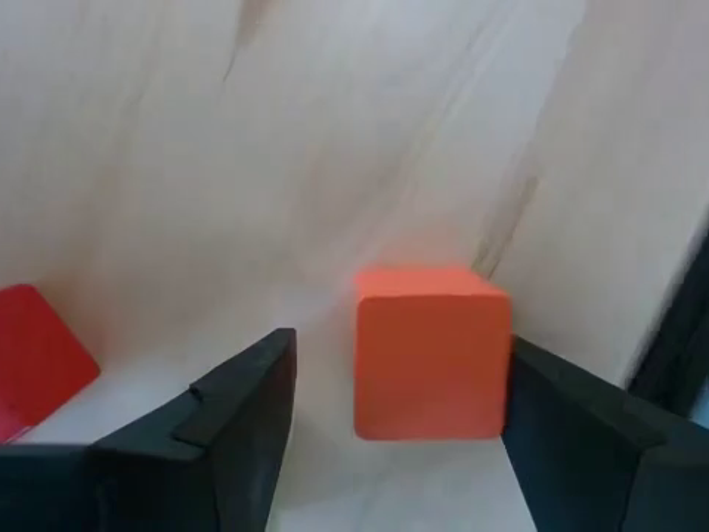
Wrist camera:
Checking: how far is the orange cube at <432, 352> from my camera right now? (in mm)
88
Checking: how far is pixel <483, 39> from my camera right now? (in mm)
110
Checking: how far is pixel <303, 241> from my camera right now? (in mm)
116
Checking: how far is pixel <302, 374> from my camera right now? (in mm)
122
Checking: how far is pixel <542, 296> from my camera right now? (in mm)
120
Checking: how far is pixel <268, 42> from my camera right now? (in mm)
109
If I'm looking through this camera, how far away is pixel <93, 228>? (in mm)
115
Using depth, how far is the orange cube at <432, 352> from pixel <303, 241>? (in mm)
44
